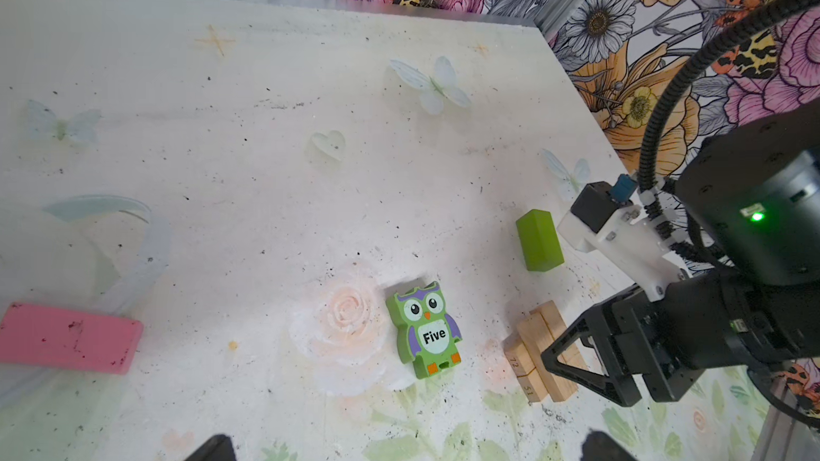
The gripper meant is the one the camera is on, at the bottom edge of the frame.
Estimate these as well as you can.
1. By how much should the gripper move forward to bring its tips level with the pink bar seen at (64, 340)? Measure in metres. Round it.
~0.10 metres
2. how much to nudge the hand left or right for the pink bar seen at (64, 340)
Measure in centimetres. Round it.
19 centimetres left
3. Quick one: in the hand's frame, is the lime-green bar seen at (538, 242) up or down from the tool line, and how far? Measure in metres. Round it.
0.08 metres down
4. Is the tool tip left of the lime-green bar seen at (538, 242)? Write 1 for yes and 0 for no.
1
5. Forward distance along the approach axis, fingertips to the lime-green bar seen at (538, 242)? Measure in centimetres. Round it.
~30 centimetres
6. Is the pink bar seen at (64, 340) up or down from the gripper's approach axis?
down
